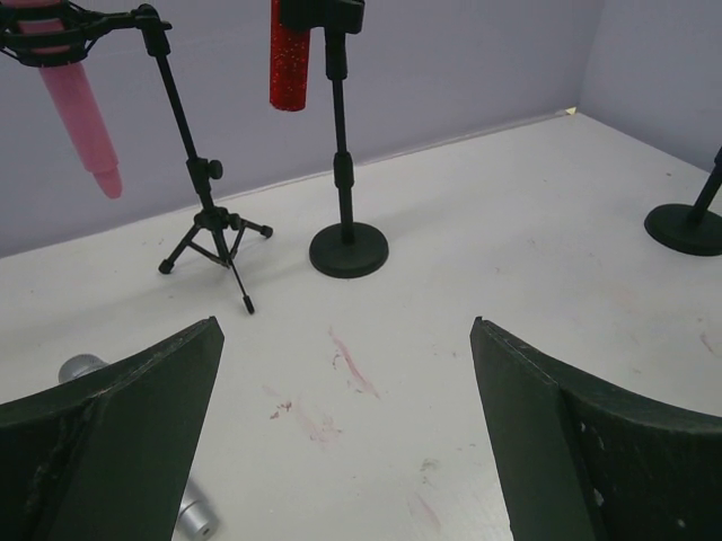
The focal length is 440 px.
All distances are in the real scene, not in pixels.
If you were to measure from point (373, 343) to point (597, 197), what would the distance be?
46.2 cm

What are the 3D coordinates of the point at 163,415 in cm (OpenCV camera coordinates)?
(-5.0, 3.4, 10.8)

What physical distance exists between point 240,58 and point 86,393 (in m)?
0.659

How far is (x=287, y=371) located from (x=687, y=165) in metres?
0.779

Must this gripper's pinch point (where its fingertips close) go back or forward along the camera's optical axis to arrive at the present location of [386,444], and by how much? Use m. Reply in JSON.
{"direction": "forward", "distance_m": 0.261}

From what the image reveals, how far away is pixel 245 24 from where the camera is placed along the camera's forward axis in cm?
61.3

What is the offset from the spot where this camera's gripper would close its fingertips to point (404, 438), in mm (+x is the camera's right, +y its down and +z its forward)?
(44, 134, 264)

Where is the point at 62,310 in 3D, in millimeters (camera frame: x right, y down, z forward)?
(-385, 44, 558)

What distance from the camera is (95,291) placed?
0.583m

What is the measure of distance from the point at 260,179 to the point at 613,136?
0.686m

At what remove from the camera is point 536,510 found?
0.095 metres

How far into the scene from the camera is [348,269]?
57.7 centimetres

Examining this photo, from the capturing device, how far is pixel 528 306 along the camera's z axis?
20.99 inches

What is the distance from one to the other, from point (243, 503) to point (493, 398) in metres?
0.327

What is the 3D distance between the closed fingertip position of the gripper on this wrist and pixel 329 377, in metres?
0.332

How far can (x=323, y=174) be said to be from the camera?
79.3 cm

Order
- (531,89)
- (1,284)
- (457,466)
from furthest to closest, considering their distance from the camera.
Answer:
(531,89) → (1,284) → (457,466)

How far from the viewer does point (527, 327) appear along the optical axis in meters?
0.509

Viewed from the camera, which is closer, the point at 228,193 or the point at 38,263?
the point at 38,263

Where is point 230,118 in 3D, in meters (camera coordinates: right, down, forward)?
(-0.207, -0.243, 0.681)

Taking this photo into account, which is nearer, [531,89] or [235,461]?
[235,461]

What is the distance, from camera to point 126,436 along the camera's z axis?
3.63 inches

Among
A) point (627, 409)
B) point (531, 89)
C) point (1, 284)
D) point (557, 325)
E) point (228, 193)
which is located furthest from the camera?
point (531, 89)

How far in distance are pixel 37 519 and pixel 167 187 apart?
2.328 feet

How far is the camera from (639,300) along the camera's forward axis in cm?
53.4

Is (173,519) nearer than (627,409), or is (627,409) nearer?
(627,409)

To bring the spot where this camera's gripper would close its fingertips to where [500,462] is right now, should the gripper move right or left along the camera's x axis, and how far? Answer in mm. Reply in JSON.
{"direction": "right", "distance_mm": 44}
